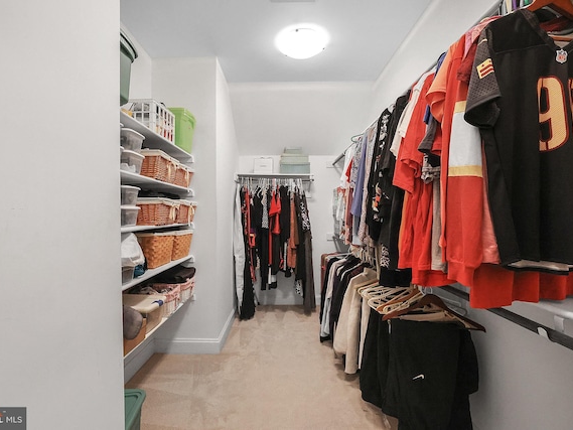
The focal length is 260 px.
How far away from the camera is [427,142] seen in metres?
0.90

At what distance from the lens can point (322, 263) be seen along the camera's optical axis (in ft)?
10.2

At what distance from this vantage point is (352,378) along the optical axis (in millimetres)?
1904

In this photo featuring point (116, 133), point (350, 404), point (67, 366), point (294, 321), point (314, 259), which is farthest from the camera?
point (314, 259)

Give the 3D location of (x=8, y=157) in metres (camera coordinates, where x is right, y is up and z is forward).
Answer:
(-0.53, 0.11, 0.48)

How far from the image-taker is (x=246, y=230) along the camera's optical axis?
10.0 ft

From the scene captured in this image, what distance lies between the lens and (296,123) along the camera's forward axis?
10.5ft

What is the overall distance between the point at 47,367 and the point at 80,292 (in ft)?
0.54

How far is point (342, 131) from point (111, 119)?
2.85m

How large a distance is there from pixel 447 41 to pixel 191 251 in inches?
90.9

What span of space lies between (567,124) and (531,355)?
94cm

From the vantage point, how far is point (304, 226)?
10.1 feet

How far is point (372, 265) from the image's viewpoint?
69.2 inches

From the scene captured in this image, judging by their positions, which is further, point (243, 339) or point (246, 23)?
point (243, 339)

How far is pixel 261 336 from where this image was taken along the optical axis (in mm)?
2524

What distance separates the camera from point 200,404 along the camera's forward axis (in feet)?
5.35

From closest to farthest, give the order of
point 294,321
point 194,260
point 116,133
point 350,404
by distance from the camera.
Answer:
point 116,133, point 350,404, point 194,260, point 294,321

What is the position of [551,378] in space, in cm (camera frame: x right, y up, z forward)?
(100, -62, 103)

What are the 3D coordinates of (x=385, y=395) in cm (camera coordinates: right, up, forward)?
(50, -92, 136)

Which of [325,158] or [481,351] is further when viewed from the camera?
[325,158]

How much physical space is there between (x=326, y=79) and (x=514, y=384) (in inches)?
105

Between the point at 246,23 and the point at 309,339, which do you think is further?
the point at 309,339

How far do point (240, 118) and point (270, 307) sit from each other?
2.35 meters
